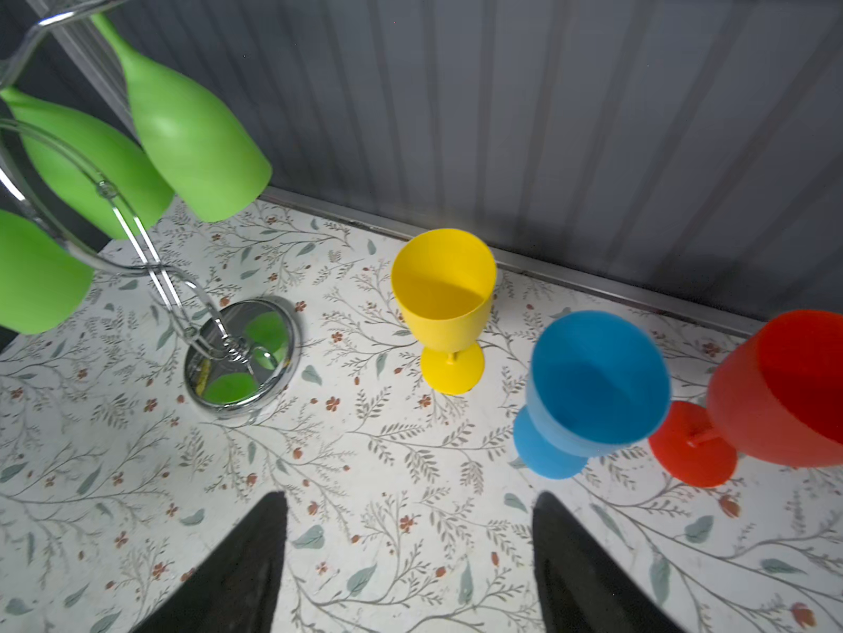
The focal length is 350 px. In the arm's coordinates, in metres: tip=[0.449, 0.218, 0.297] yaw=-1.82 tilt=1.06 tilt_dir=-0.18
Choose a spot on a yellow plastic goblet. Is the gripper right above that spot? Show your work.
Yellow plastic goblet: at (443, 275)
Where the gripper would land: (443, 547)
Gap right in the picture ≈ 0.016 m
Gap up in the picture ≈ 0.199 m
Picture right, in the arm's axes = (cos(yaw), sin(yaw)) = (cos(-1.82), sin(-1.82)) = (-0.247, -0.969)
Picture up, in the arm's axes = (-sin(yaw), cos(yaw)) = (0.969, -0.247)
Move = gap right · picture right + gap up · picture up = 0.016 · (-0.247, -0.969) + 0.199 · (0.969, -0.247) = (0.189, -0.065) m
Target = tip + move = (0.449, 0.218) + (0.189, -0.065) = (0.638, 0.153) m
Length of the move = √(0.189² + (-0.065)²) = 0.200 m
Lined up (within 0.02 m)? 0.200 ≥ 0.02, so no
